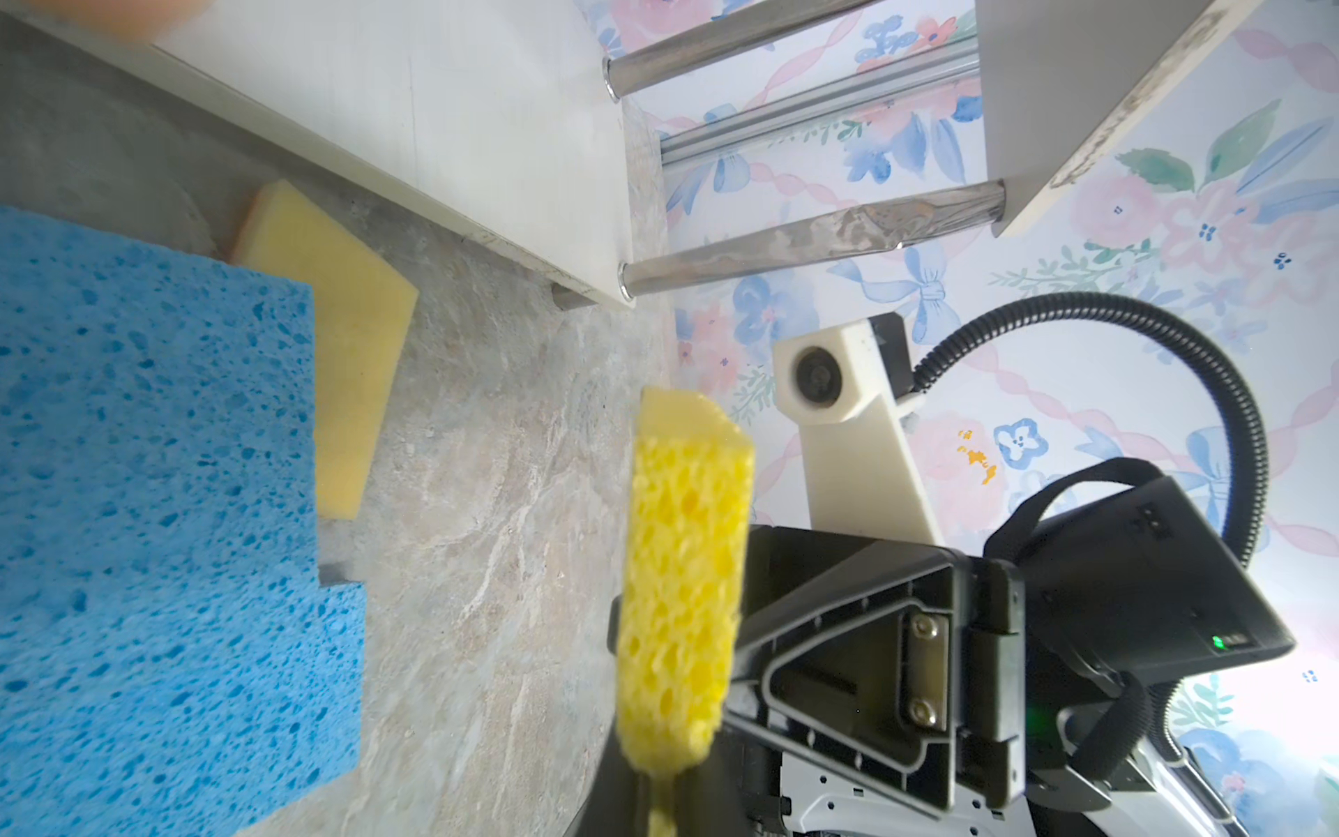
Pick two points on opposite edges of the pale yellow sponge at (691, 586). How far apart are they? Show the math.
True size ≈ 1.7 cm
Opposite edges: (625, 580), (741, 591)
Size in pixels = √((741 - 625)² + (591 - 580)²) = 117 px
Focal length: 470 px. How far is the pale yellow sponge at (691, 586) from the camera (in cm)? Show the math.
Depth = focal length × true size / size in pixels = 470 × 1.7 / 117 = 6.8 cm
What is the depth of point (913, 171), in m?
0.68
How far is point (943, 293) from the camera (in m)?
0.67
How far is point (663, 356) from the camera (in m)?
0.67
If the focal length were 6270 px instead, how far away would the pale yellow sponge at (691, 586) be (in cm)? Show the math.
Depth = focal length × true size / size in pixels = 6270 × 1.7 / 117 = 91.1 cm
